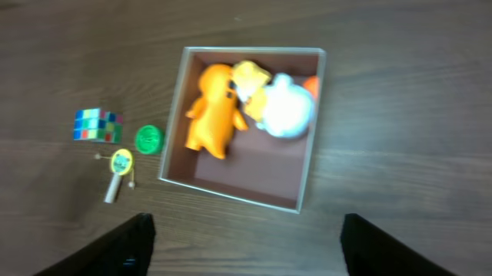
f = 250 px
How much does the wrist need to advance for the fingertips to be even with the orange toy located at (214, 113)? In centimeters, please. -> 26.9 centimeters
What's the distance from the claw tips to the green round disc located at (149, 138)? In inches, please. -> 15.1 inches
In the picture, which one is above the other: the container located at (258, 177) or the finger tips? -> The container located at (258, 177)
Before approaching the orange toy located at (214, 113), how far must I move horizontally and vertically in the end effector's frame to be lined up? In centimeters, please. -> Left: 4.4 centimeters, then down: 4.8 centimeters
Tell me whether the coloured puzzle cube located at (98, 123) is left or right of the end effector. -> Left
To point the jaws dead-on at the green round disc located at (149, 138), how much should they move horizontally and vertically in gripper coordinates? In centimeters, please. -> Left: 16.8 centimeters, then down: 11.3 centimeters
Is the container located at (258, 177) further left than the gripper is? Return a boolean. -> False
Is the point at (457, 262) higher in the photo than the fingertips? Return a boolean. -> False
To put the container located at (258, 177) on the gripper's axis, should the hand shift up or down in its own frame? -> Down
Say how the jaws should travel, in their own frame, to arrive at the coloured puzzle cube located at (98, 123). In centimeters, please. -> Left: 26.1 centimeters, then down: 8.9 centimeters, then forward: 33.7 centimeters
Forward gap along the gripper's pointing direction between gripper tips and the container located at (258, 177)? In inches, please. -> 9.9 inches
